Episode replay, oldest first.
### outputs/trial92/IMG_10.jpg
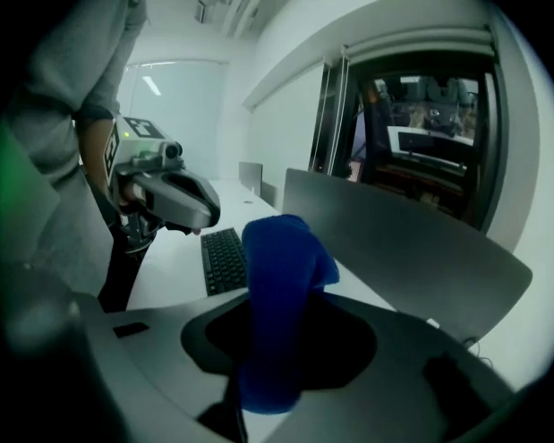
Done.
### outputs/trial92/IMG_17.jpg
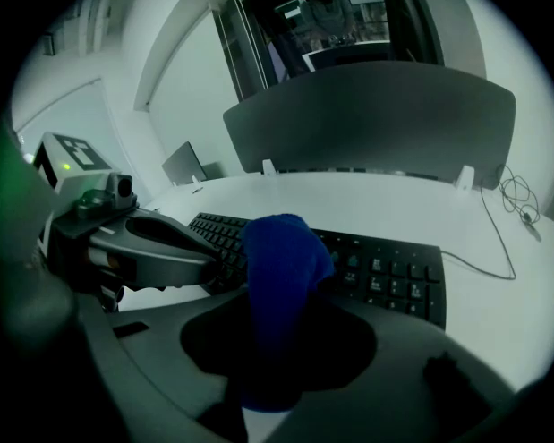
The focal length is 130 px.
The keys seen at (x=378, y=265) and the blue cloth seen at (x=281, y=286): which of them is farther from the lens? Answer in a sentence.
The keys are further.
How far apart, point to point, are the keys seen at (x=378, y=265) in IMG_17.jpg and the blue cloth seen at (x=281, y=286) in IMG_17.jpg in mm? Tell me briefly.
~103 mm
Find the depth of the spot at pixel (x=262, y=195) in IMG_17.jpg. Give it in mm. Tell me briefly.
Close to 356 mm.
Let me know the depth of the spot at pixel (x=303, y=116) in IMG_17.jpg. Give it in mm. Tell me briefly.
275 mm from the camera.
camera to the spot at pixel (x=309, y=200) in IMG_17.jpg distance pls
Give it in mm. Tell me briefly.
279 mm, roughly.
